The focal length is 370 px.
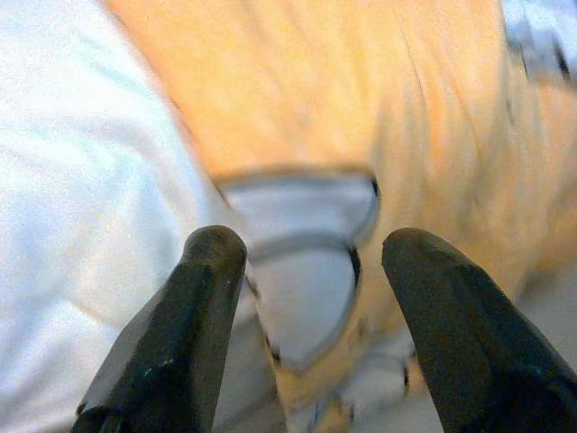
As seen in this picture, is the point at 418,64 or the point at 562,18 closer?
the point at 418,64

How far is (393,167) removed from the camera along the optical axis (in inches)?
9.12

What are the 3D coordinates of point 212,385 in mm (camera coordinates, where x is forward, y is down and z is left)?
(73, 33, 16)

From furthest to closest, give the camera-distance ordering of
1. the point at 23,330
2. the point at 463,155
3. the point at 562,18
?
the point at 562,18 > the point at 463,155 > the point at 23,330

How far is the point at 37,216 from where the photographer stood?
17.9 cm

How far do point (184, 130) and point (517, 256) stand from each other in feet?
0.921

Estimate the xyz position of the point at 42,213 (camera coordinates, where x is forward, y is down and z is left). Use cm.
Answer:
(18.0, -0.2, 12.2)

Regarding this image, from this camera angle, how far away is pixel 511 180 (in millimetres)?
274

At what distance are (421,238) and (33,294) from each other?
0.171m

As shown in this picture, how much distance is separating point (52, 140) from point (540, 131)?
1.050 ft

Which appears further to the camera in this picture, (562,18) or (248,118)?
(562,18)

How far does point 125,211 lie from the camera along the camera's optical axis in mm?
189

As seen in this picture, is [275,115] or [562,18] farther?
[562,18]

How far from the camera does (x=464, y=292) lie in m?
0.070

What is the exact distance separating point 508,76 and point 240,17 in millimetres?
192

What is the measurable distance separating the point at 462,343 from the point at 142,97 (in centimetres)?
22.3

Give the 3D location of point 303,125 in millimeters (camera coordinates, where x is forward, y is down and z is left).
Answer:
(216, -53, -7)

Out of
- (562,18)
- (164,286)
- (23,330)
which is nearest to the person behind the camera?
(164,286)

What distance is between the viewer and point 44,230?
177 mm

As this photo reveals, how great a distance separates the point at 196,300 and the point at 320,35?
232 millimetres

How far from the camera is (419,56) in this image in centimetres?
24.9

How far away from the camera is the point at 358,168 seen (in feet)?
0.722

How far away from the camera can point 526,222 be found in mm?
294
